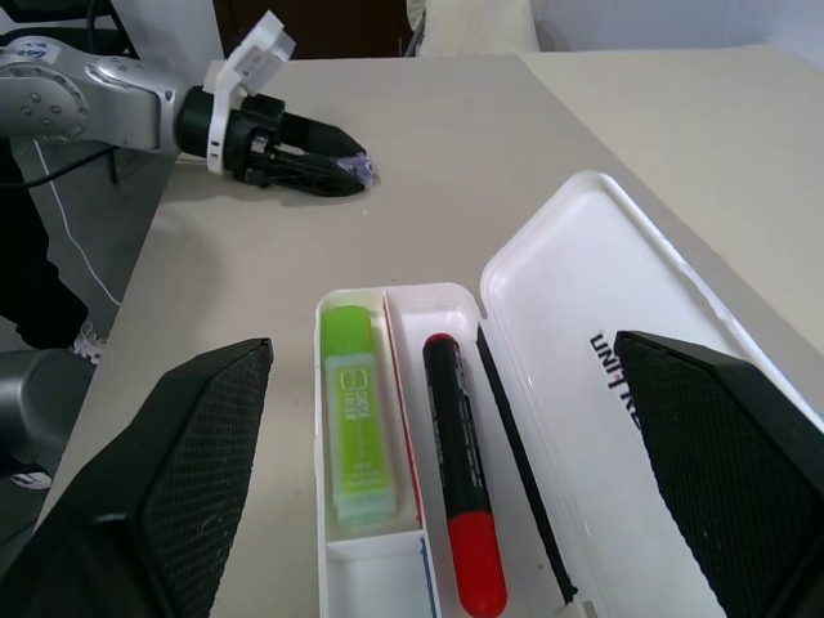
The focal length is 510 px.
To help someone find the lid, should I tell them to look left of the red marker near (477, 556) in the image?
Yes.
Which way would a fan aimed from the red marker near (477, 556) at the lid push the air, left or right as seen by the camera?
Left.
